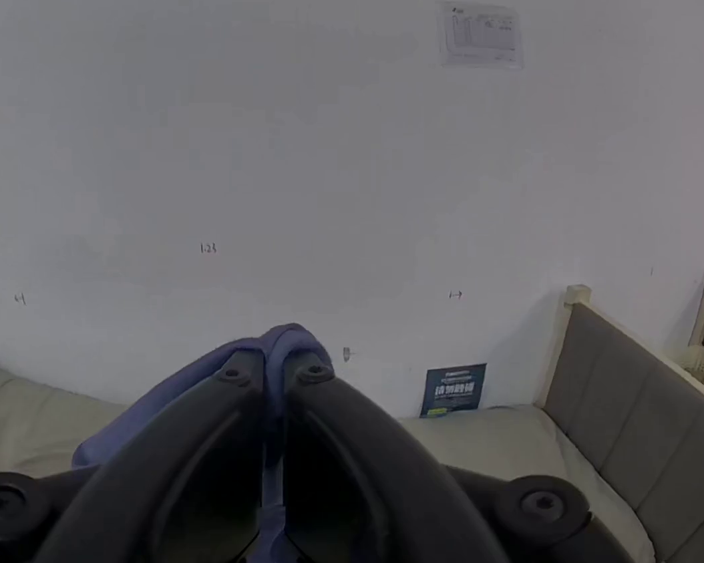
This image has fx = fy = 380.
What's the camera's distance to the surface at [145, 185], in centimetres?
78.8
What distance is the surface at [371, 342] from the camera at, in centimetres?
98.1
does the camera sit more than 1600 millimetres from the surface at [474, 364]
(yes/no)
No
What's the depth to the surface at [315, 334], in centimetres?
95.5
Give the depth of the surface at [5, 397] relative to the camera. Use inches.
30.6
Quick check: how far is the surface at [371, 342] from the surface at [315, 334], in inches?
5.6
